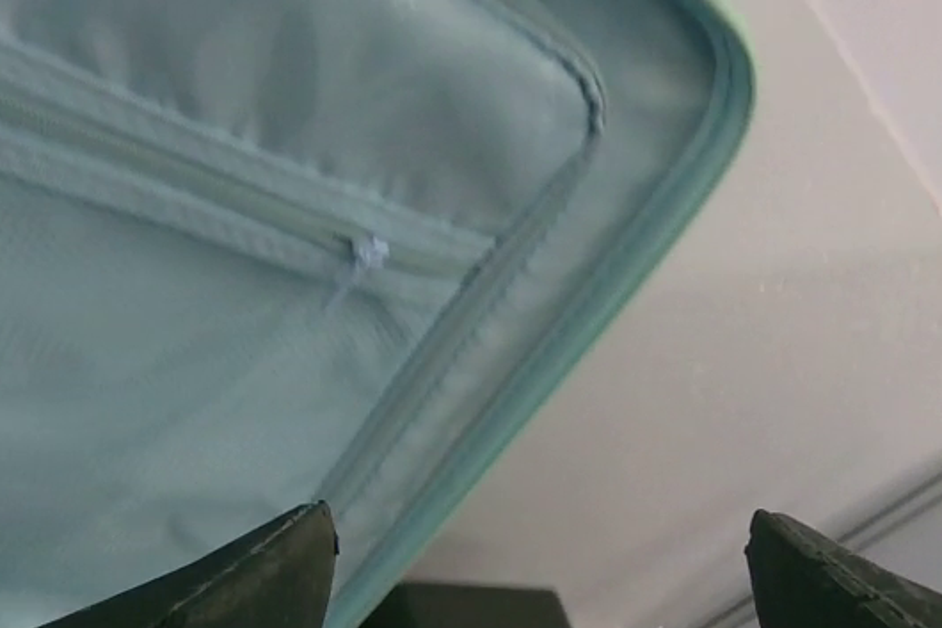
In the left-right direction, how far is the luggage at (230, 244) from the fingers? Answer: left by 10.7 cm
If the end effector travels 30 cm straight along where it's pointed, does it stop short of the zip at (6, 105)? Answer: no
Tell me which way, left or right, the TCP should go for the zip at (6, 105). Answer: left
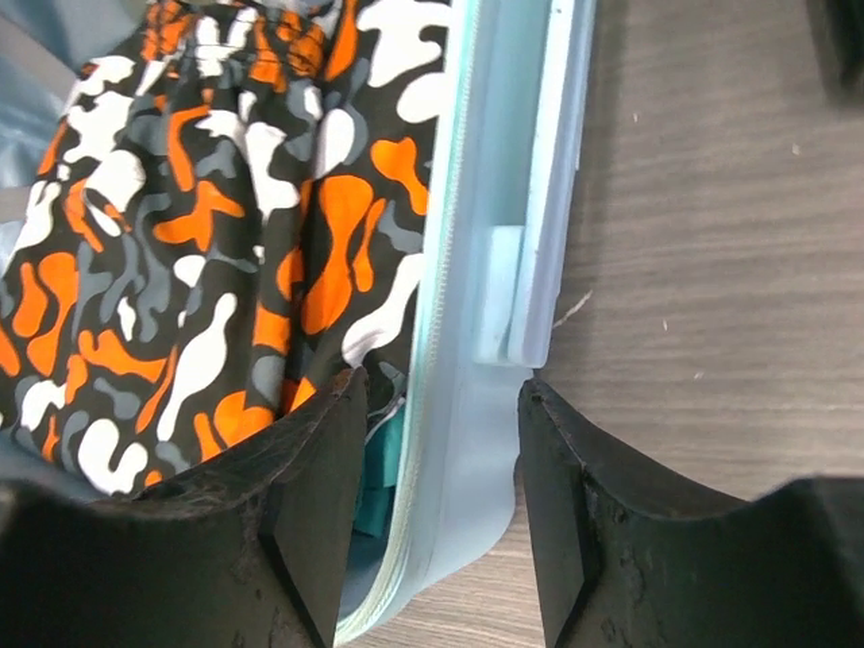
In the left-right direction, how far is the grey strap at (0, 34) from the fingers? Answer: left by 27.7 cm
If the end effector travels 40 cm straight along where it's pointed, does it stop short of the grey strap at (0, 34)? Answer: no
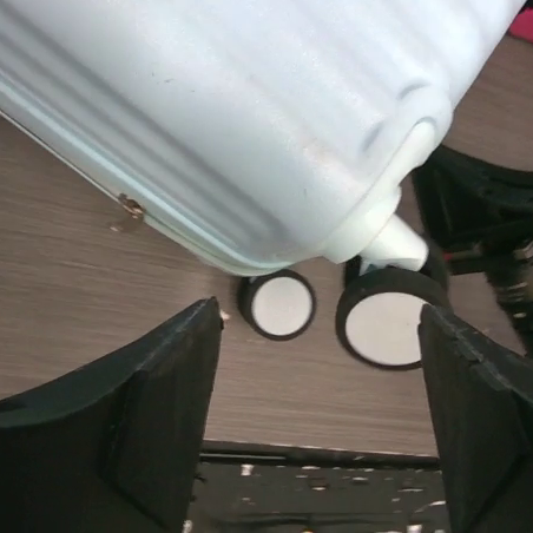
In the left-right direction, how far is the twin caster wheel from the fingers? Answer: right by 3.0 cm
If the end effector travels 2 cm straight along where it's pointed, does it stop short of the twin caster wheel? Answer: yes
